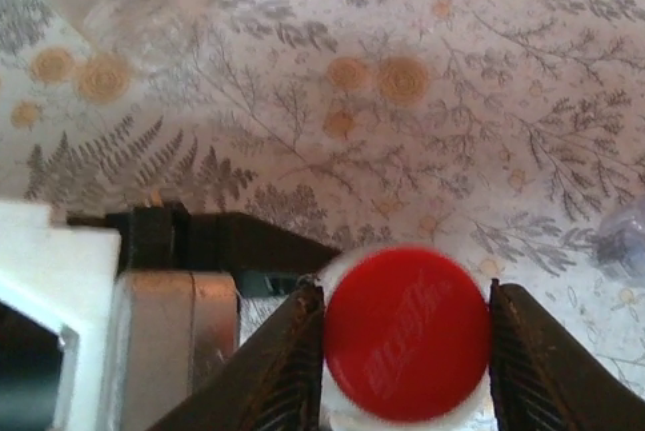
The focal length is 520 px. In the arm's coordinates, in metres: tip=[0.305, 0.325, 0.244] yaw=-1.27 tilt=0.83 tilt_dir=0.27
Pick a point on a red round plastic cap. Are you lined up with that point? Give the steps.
Red round plastic cap: at (404, 335)
Where the gripper would land, going straight down: (408, 313)
Gap right in the image ≈ 0.000 m
Gap up in the image ≈ -0.004 m
Image right, in the arm's axes = (cos(yaw), sin(yaw)) = (cos(-1.27), sin(-1.27)) = (0.296, -0.955)
Image up, in the arm's axes = (-sin(yaw), cos(yaw)) = (0.955, 0.296)
Move = gap right · image right + gap up · image up = 0.000 · (0.296, -0.955) + (-0.004) · (0.955, 0.296) = (-0.004, -0.001) m
New position = tip + move = (0.305, 0.325) + (-0.004, -0.001) = (0.301, 0.324) m
Distance to move = √((-0.004)² + (-0.001)²) = 0.004 m
Lined up (within 0.02 m)? 0.004 < 0.02, so yes
